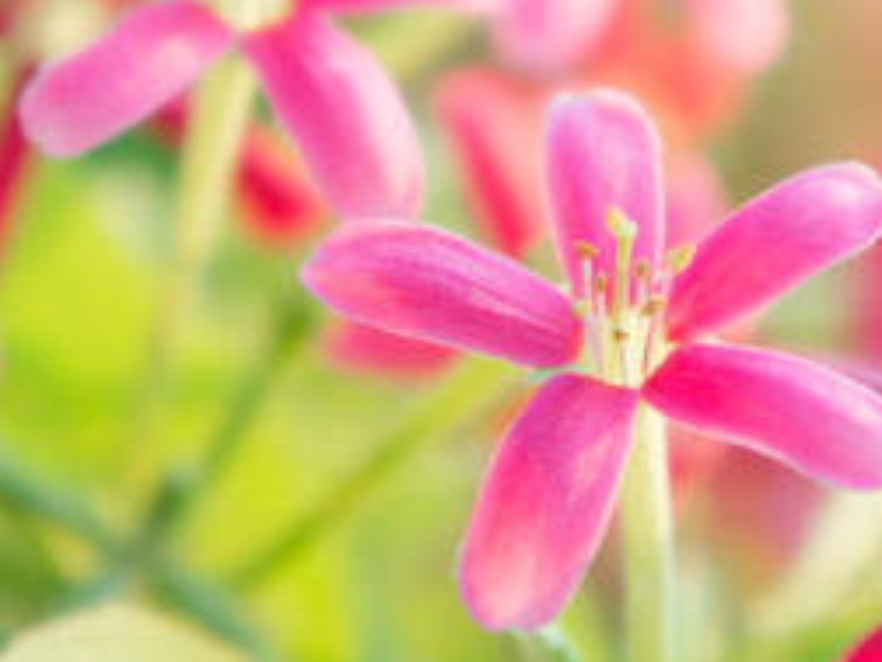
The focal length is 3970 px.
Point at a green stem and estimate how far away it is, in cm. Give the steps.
Position in the image: (194, 222)
Endpoints: (141, 453), (236, 57)
Apparent span = sqrt((236 - 141)^2 + (453 - 57)^2) = 407 px
Physical span: about 2.5 cm
Depth = focal length * physical span / apparent span = 3970 * 2.5 / 407 = 24.4 cm
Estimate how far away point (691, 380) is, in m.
0.213
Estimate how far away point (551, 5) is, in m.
0.256
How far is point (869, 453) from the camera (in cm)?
20.5
